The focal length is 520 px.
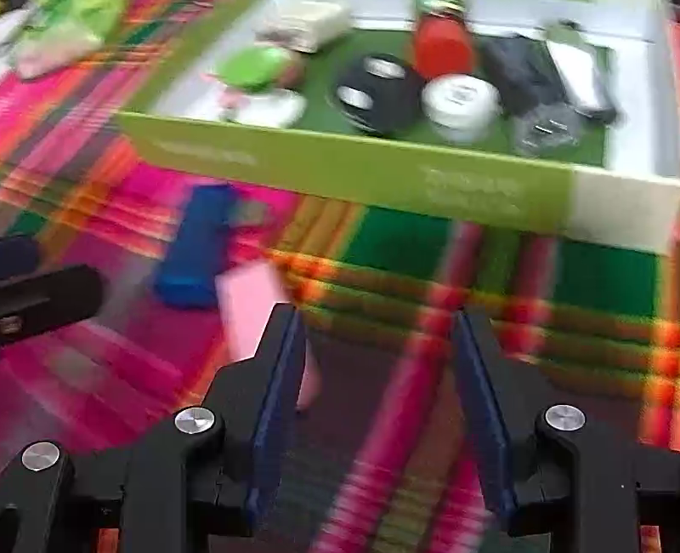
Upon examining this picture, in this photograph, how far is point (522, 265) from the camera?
6.62 inches

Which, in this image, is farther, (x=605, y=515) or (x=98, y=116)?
(x=98, y=116)

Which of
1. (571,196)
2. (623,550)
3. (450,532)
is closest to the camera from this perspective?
(623,550)

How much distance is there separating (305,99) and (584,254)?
0.509 feet

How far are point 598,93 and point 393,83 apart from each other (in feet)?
0.295

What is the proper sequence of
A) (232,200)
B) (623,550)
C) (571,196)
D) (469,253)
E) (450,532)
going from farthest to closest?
(232,200) → (469,253) → (571,196) → (450,532) → (623,550)

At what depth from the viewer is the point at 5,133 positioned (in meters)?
0.325

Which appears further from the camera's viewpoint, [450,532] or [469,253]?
[469,253]

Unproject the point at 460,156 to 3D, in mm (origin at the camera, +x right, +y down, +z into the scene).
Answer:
(38, -37, 157)

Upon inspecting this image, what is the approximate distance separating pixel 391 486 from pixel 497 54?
0.178 metres

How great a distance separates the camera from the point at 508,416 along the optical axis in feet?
0.270

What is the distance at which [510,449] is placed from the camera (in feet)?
0.250

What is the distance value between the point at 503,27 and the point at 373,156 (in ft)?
0.465

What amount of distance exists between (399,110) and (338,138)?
5.2 centimetres

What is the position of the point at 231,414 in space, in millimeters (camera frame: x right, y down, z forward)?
(-18, 24, 86)

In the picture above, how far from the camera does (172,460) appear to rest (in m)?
0.073

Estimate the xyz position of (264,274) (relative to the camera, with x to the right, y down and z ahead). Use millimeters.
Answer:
(-24, 0, 166)

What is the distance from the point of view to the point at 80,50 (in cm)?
35.5

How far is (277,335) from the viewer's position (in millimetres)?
108

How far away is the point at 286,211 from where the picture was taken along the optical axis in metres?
0.208

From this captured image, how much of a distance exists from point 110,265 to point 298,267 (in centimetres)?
8.8

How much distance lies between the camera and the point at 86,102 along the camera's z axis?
31.5 cm

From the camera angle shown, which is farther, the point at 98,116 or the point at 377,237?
the point at 98,116
